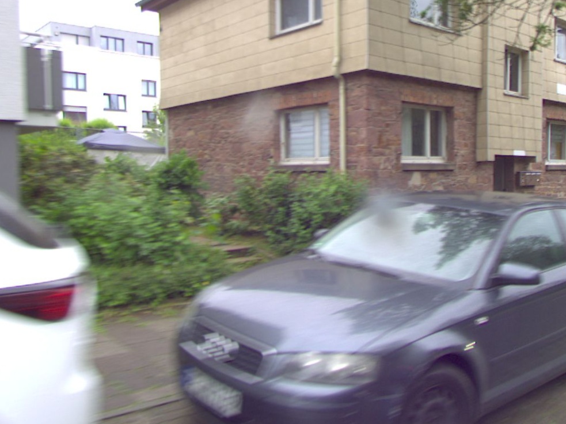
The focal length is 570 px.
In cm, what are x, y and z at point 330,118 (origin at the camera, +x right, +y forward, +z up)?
(96, 1145, 183)

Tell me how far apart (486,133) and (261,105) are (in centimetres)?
512

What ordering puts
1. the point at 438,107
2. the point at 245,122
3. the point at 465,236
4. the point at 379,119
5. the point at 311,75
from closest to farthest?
the point at 465,236
the point at 379,119
the point at 311,75
the point at 438,107
the point at 245,122

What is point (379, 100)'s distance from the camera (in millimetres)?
10666

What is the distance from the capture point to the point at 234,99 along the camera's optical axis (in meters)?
13.9

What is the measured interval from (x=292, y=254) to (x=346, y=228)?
2.13 feet

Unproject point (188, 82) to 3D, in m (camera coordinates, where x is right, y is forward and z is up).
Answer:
(-2.51, 15.29, 3.34)

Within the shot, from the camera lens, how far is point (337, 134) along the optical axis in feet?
36.7

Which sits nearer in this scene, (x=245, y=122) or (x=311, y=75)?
(x=311, y=75)

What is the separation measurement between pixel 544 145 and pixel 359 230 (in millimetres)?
12053

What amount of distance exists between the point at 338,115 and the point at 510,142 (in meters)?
4.68

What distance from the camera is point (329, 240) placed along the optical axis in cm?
438

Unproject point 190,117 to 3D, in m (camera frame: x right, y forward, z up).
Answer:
(-2.49, 15.61, 2.49)

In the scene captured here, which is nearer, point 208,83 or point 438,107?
point 438,107

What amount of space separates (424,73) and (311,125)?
8.48ft

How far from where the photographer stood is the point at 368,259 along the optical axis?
4.81 m

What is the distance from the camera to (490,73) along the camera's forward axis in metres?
12.5

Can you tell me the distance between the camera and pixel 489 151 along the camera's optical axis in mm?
12654

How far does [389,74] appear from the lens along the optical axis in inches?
427

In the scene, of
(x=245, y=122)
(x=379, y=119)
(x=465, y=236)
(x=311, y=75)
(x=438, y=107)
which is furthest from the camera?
(x=245, y=122)

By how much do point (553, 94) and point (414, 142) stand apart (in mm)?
5093

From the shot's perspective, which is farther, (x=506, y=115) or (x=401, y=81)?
(x=506, y=115)

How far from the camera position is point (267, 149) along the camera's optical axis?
42.6 feet
